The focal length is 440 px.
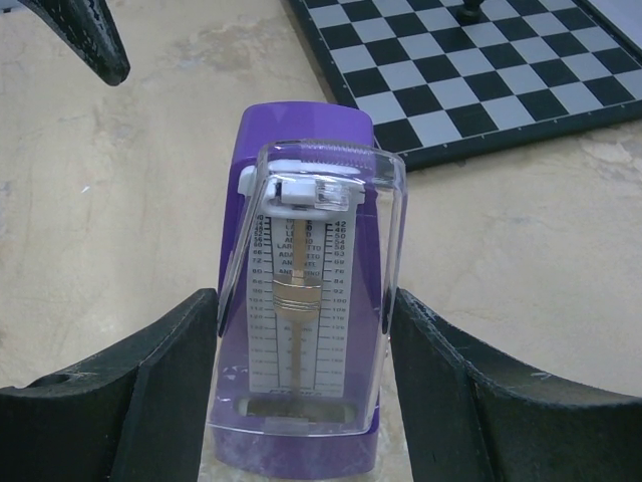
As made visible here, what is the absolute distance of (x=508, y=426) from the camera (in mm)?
59

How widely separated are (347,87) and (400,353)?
0.324 meters

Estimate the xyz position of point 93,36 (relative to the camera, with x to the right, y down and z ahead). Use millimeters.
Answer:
(-63, -56, 118)

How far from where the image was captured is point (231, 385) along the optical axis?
0.456 feet

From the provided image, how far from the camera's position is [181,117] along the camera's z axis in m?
0.401

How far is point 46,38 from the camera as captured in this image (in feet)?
1.499

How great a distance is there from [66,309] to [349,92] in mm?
290

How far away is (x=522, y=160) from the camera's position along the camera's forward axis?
0.388 metres

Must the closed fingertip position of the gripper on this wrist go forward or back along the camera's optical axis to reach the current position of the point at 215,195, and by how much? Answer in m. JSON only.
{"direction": "forward", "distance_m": 0.208}

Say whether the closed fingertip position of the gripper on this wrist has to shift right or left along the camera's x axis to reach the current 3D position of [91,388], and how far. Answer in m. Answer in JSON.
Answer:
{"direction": "left", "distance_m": 0.029}

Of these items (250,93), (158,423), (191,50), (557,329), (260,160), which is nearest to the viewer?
(158,423)

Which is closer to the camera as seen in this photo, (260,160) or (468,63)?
(260,160)

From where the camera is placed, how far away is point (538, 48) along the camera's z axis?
438 millimetres

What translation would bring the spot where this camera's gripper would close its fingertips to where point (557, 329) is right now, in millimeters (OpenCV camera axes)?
(171, 34, 158)

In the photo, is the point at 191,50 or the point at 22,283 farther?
the point at 191,50

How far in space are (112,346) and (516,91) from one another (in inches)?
16.33

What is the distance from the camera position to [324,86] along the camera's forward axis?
429 millimetres

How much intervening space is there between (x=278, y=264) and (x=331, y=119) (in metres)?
0.041

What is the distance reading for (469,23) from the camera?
1.494ft

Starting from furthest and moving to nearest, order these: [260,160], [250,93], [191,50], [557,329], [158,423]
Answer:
[191,50] → [250,93] → [557,329] → [260,160] → [158,423]

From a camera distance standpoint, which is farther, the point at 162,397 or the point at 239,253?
the point at 239,253

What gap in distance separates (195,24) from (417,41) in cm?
24.2

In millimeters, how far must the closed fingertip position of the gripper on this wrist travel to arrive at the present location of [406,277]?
188

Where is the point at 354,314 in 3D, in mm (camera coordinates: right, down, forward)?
(9, 21, 123)

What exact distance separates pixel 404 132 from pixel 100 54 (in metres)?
0.286

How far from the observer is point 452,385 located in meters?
0.081

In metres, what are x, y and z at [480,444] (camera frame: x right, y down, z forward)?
(0.025, 0.032, 0.068)
